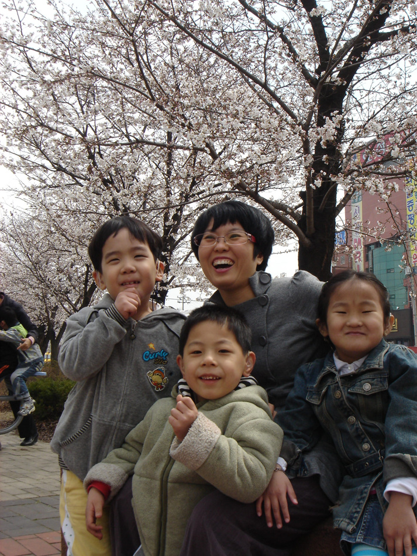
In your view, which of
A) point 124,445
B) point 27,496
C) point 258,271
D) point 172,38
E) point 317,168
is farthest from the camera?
point 172,38

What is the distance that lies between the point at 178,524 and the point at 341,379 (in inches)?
28.0

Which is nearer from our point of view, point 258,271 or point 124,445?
point 124,445

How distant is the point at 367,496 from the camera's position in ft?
4.53

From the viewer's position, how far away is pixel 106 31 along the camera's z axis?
6.12m

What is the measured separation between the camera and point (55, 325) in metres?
21.8

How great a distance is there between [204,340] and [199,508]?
0.52m

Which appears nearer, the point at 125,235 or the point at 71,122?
the point at 125,235

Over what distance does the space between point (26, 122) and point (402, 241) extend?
6.34m

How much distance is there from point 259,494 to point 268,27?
4.95m

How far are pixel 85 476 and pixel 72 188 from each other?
27.1 ft

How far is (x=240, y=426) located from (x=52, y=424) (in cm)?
740

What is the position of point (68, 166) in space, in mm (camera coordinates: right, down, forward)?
(-2585, -2052, 8609)

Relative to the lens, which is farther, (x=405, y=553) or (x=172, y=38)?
(x=172, y=38)

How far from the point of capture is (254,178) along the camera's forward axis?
17.6 feet

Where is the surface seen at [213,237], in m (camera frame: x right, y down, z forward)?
(0.02, -0.17, 2.03)

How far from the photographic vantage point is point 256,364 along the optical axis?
1.88 metres

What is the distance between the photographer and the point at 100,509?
165cm

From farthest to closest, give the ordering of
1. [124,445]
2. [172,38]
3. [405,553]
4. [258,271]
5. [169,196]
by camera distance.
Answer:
[169,196] → [172,38] → [258,271] → [124,445] → [405,553]

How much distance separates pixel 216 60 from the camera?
6.51 m

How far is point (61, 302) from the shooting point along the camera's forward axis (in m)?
14.2

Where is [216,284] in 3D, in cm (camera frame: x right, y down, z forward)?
(3, 3, 202)

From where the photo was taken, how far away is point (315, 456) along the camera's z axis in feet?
5.08
